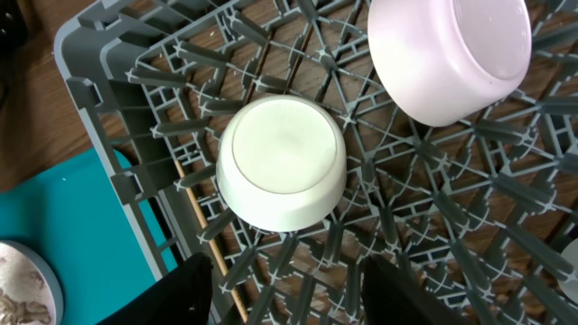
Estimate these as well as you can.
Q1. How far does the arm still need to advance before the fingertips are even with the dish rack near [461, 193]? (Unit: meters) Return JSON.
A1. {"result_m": 0.174}

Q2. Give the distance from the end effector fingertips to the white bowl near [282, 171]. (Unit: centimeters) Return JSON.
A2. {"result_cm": 12.7}

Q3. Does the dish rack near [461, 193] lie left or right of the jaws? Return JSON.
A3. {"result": "right"}

